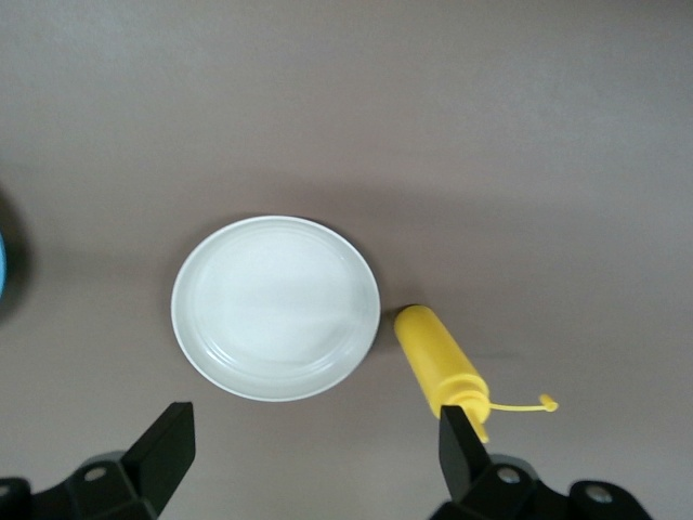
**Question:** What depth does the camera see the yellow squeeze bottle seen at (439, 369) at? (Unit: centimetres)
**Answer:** ~34.3 centimetres

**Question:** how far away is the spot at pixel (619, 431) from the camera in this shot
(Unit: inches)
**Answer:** ~22.0 inches

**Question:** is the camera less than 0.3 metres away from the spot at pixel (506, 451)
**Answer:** No

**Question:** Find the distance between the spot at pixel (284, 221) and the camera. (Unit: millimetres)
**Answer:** ~383 millimetres

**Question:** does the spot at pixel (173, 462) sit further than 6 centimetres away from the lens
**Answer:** Yes

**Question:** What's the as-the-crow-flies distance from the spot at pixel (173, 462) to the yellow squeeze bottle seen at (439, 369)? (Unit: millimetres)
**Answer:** ~249 millimetres

